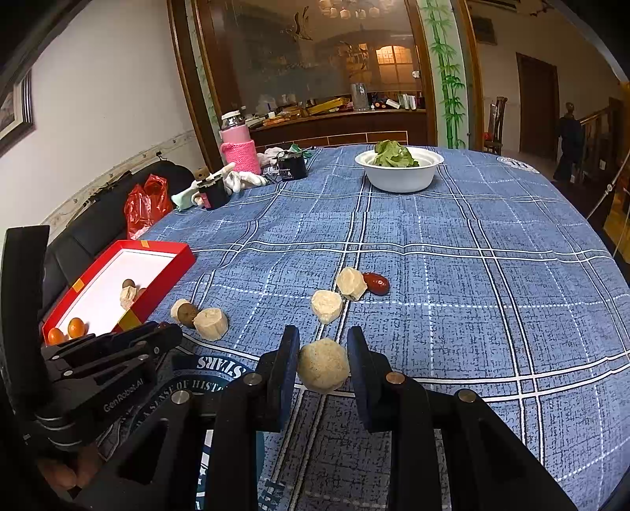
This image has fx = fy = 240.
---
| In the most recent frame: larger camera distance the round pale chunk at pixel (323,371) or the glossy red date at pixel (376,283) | the glossy red date |
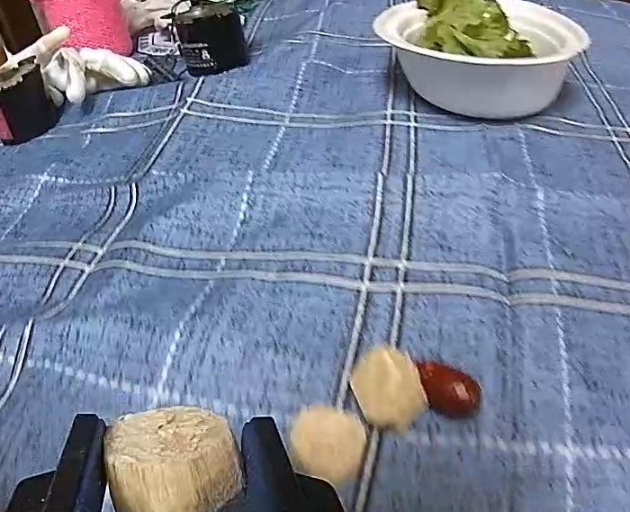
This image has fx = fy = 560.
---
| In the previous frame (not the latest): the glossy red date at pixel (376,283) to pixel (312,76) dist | 57 in |
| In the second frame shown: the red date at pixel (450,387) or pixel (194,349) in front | the red date at pixel (450,387) |
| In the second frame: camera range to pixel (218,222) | 11 in |
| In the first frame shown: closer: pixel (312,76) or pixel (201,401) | pixel (201,401) |
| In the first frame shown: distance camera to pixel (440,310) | 7 in |
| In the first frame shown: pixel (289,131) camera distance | 45 in |
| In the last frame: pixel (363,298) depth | 9 in |
